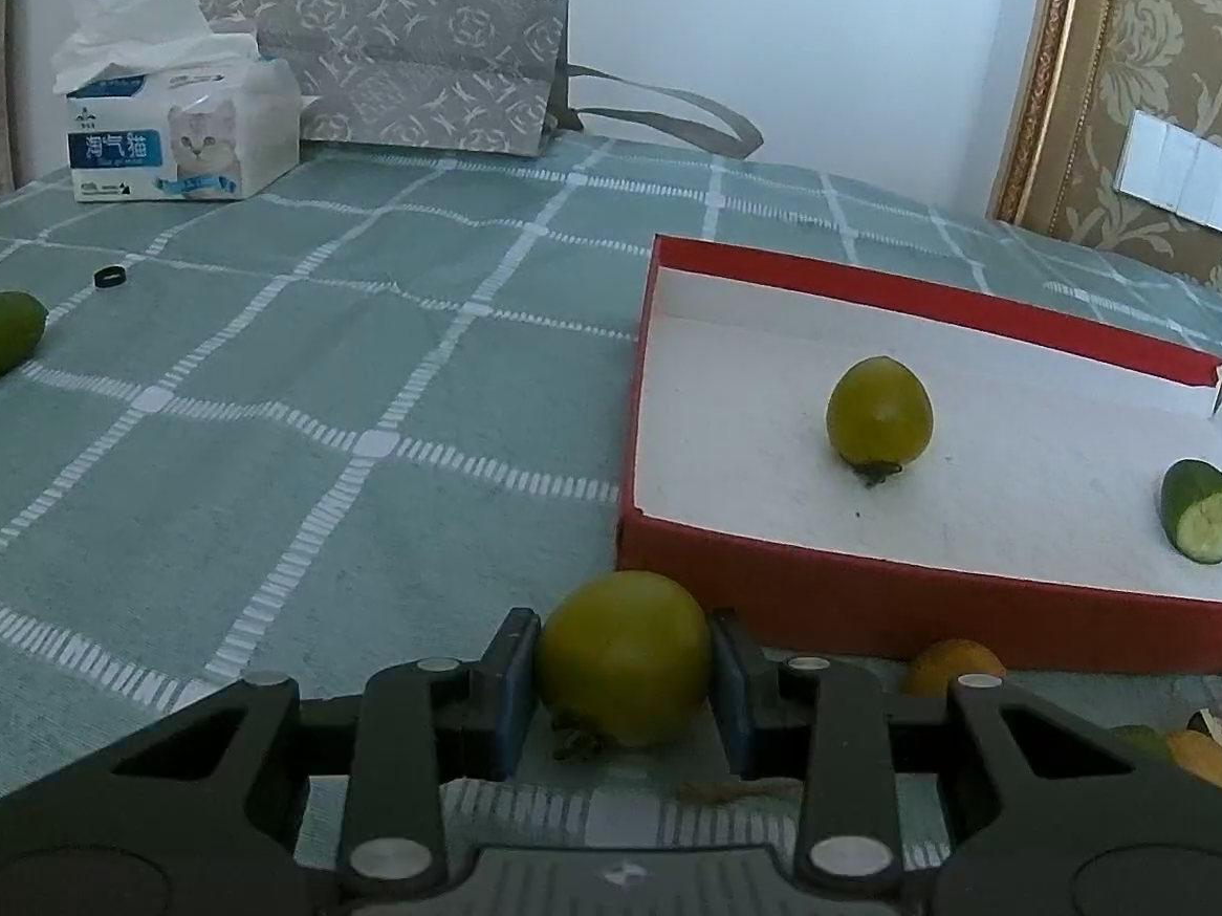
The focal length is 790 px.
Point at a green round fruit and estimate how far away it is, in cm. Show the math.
Position in the image: (627, 648)
Endpoints: (594, 734), (661, 575)
Apparent size = √((661 − 594)² + (734 − 575)²) = 173 px
True size ≈ 3.1 cm
Depth = focal length × true size / apparent size = 790 × 3.1 / 173 = 14.2 cm
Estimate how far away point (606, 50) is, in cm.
73.2
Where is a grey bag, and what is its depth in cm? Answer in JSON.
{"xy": [417, 61], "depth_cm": 48.2}
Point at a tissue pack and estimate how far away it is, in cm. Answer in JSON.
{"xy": [196, 132], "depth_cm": 37.1}
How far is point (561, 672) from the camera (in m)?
0.133
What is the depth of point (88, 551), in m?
0.171
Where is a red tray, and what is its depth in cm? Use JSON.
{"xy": [1023, 539], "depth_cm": 23.1}
